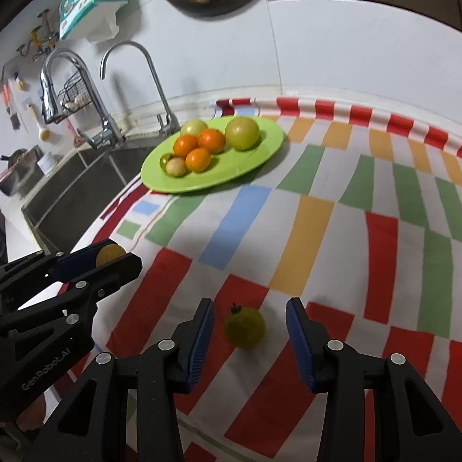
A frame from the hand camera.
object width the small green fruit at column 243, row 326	27mm
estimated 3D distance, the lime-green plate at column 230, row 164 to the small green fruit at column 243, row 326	217mm
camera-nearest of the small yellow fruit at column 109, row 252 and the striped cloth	the small yellow fruit
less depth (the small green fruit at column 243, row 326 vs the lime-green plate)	the small green fruit
